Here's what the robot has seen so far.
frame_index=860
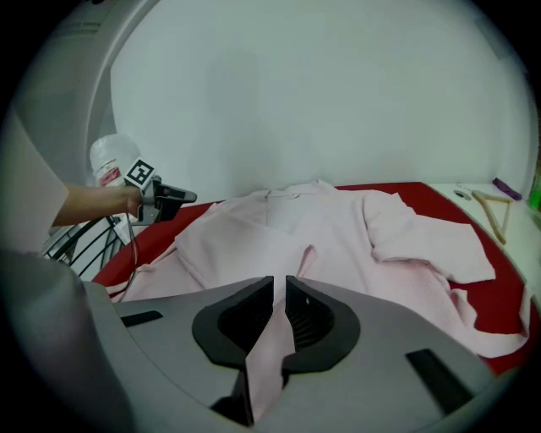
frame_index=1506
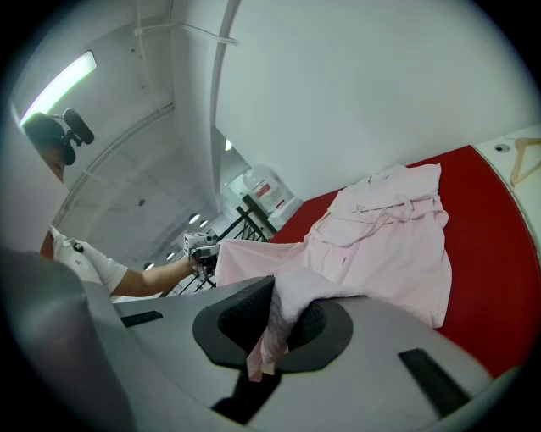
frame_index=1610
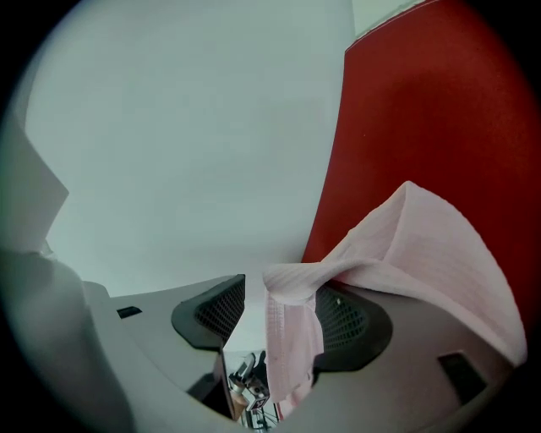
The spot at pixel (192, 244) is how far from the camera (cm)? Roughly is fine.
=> 19
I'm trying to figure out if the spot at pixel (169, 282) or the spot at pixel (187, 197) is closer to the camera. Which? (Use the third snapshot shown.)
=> spot at pixel (187, 197)
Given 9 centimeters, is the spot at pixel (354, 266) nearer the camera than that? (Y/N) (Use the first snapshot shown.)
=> N
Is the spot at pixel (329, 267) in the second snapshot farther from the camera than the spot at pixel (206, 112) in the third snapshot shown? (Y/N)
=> Y
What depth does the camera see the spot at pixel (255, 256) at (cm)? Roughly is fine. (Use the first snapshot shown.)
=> 19
